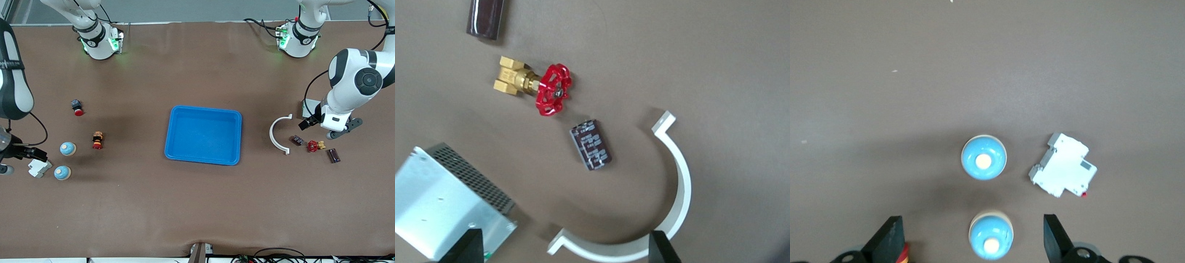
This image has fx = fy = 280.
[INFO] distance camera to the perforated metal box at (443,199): 292mm.
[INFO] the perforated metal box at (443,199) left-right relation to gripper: Left.
